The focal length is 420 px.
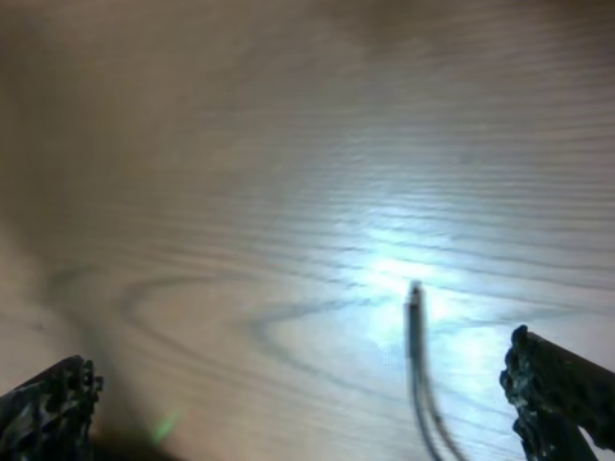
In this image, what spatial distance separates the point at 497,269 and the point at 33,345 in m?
0.398

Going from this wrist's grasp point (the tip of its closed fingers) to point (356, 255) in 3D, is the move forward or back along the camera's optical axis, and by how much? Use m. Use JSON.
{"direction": "forward", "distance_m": 0.134}

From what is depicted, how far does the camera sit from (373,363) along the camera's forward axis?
249 millimetres

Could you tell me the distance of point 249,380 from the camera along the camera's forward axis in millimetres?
291

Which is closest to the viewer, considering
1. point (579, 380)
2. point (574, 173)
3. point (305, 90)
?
point (579, 380)

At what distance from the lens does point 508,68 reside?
0.175 m

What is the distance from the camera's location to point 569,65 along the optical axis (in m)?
0.168

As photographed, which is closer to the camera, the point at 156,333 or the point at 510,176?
the point at 510,176

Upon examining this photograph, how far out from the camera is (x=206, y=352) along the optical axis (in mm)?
296

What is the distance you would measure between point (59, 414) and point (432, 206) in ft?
0.571

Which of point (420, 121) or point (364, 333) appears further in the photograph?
point (364, 333)

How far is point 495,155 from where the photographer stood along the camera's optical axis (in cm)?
18.8

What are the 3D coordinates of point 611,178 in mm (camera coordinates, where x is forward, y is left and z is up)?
(177, -125, 21)

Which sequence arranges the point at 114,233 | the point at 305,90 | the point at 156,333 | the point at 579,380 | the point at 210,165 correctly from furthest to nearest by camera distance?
1. the point at 156,333
2. the point at 114,233
3. the point at 210,165
4. the point at 305,90
5. the point at 579,380

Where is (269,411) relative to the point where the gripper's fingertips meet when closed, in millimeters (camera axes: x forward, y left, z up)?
(200, 22, -95)

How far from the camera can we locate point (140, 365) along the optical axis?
32.9 centimetres

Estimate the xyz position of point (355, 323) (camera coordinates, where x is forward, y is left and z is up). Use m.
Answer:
(0.244, -0.027, -0.054)

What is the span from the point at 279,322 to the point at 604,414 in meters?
0.205

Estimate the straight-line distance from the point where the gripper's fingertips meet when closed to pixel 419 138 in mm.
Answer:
140

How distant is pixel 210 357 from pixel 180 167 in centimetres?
13.9

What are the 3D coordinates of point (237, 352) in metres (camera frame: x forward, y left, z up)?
(0.285, 0.049, -0.085)

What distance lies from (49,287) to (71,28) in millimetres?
208

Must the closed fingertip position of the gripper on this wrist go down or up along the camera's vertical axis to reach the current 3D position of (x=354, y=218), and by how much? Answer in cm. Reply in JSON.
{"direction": "up", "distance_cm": 4.1}

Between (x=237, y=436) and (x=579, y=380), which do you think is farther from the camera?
(x=237, y=436)

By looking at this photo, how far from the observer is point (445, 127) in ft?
0.627

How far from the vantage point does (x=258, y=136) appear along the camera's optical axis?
0.735 feet
